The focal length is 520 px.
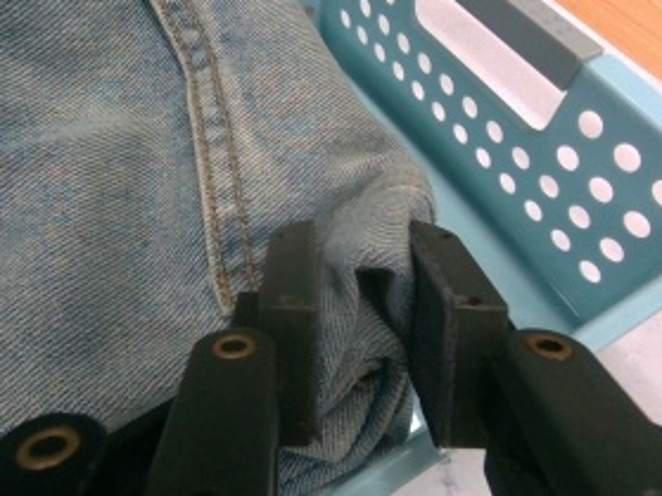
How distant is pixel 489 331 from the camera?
0.078m

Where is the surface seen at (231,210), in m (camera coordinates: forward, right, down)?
(0.131, -0.026, -0.010)

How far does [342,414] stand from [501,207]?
0.142 meters

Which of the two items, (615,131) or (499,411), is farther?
(615,131)

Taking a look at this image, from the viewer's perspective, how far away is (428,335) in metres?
0.087

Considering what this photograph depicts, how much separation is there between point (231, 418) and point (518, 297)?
168 mm

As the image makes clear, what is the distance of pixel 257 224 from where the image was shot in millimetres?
132

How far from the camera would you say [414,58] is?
22.2 centimetres

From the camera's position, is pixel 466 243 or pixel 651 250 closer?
pixel 651 250

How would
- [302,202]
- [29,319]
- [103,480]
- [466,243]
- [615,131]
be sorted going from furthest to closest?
[466,243] → [615,131] → [302,202] → [29,319] → [103,480]

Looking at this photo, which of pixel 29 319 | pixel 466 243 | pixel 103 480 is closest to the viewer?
pixel 103 480

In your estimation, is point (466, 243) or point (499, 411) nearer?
point (499, 411)

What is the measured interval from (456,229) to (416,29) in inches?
3.32

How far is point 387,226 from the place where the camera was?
0.339 ft

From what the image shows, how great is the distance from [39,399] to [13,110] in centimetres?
8.6

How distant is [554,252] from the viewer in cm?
19.7

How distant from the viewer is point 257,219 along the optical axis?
0.433 feet

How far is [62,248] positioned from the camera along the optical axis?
114 millimetres

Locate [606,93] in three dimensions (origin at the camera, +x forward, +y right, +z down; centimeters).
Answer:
(15.3, 8.1, -4.5)

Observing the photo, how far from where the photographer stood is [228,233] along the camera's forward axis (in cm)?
13.0

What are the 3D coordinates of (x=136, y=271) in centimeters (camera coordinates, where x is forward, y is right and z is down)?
(12.1, -4.6, 0.6)

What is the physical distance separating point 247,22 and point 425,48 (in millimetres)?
83

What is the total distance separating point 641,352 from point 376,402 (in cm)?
14.1
